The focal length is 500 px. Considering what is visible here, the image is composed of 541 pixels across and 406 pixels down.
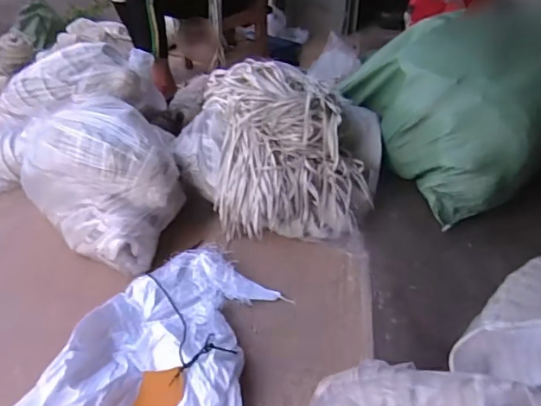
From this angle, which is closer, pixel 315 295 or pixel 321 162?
pixel 315 295

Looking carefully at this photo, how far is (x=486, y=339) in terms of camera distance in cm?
87.4

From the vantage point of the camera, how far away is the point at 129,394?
3.012 feet

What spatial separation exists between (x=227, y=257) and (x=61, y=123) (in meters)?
0.55

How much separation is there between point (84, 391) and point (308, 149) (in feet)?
2.35

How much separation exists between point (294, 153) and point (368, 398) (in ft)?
2.12

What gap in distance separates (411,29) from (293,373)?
3.349 ft

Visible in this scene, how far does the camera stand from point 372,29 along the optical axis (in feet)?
8.57

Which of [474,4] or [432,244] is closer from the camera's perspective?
[432,244]

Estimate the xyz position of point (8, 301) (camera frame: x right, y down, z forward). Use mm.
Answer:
(-612, 229, 1174)

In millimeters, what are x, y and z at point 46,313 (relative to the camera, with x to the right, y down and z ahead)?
(-516, 253, 1157)

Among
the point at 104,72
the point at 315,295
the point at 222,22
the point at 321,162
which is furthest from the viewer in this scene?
the point at 222,22

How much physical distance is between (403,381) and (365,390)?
0.06 meters

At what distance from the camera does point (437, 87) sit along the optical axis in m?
1.23

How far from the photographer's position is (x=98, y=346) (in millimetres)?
1006

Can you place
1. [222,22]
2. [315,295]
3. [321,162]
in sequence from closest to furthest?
1. [315,295]
2. [321,162]
3. [222,22]

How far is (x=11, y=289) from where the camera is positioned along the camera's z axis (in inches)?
47.07

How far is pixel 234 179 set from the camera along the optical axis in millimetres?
1205

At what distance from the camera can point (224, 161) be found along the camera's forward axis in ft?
4.10

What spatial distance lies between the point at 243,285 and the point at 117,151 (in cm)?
43.3

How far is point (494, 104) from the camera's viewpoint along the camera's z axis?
1136 mm

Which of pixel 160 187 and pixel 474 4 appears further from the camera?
pixel 474 4

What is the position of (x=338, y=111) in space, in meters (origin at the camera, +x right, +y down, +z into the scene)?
(0.169, -0.228, 1.256)
